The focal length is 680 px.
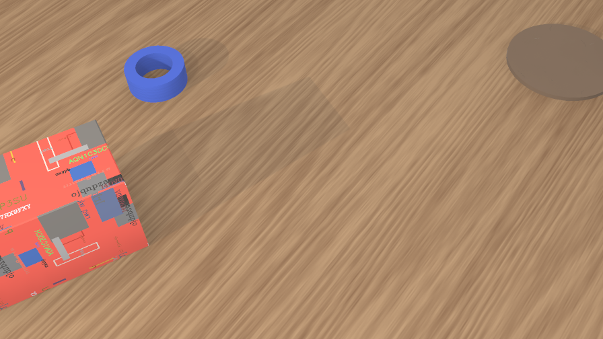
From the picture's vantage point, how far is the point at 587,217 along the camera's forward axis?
49.9cm

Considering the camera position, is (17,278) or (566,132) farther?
(566,132)

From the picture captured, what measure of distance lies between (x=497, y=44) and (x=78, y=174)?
38.5 centimetres

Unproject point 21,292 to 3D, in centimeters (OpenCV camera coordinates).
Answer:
(-19.0, 8.3, 46.2)

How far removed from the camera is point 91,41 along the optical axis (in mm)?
638

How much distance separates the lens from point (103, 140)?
45.8 cm

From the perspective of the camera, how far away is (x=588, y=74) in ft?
1.920

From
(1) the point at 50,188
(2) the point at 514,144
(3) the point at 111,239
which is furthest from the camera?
(2) the point at 514,144

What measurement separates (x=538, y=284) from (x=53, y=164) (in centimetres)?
33.3

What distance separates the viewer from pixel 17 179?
0.439m

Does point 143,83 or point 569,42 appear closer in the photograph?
point 143,83

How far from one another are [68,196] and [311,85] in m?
0.242

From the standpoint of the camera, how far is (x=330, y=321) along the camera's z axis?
1.487 ft

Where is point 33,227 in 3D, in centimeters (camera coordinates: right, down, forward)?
(-16.6, 3.6, 42.4)

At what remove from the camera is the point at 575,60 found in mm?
597

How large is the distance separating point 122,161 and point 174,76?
87mm

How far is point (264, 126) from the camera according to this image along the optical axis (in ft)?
1.851
